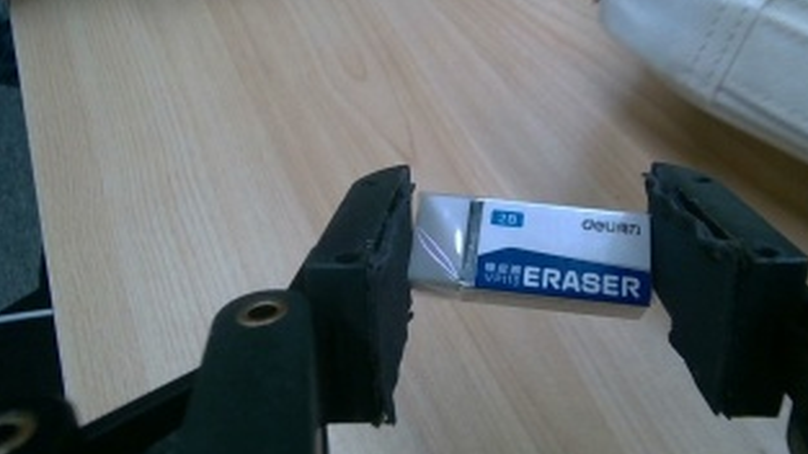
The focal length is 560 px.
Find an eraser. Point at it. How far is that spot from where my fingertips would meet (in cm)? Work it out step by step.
Where the fingertips would meet: at (528, 200), depth ≈ 11.2 cm
Eraser: at (509, 251), depth ≈ 8.6 cm
Ahead = object depth - fingertip depth = 8.6 - 11.2 = -2.6 cm
Right of the fingertips ≈ -0.5 cm
Down from the fingertips ≈ 0.6 cm
Straight-line distance = √(ahead² + right² + down²) = √((-2.6)² + (-0.5)² + 0.6²) = 2.7 cm
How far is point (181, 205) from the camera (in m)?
0.199
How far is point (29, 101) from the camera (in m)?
0.232
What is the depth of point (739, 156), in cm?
20.1
